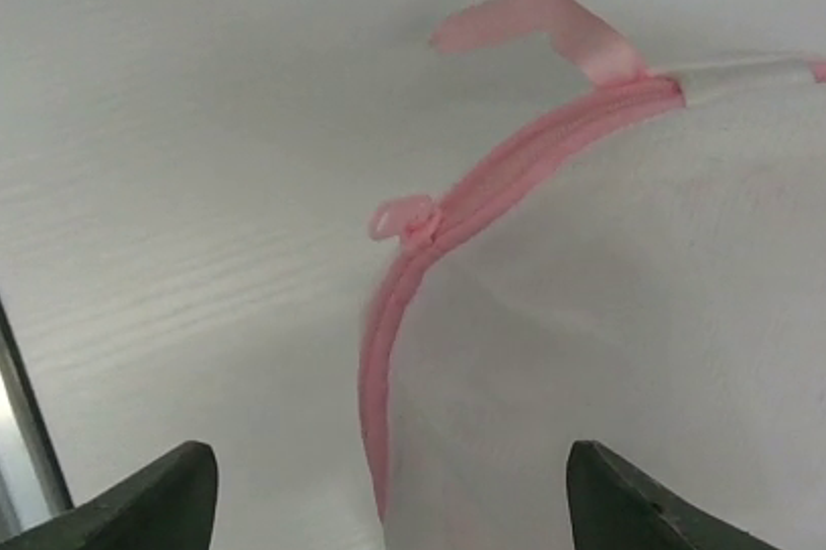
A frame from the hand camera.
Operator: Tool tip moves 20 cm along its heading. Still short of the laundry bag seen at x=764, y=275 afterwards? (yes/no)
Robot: No
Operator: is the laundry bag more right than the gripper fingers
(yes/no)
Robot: Yes
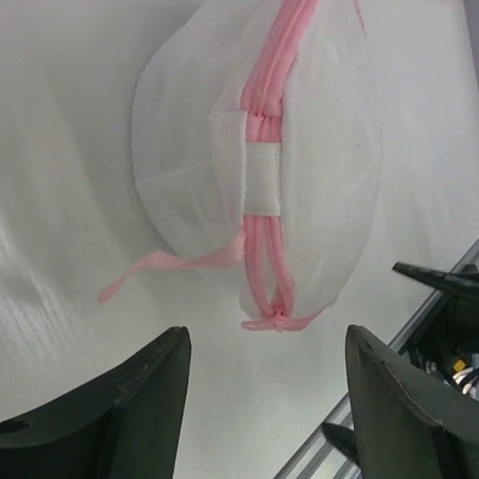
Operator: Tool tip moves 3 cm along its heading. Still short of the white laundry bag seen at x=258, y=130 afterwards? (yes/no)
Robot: Yes
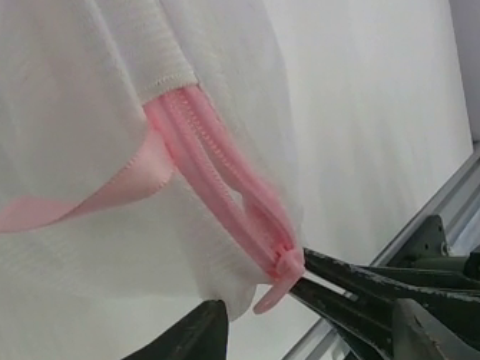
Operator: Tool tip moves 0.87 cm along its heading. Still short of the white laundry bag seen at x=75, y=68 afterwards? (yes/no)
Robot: Yes
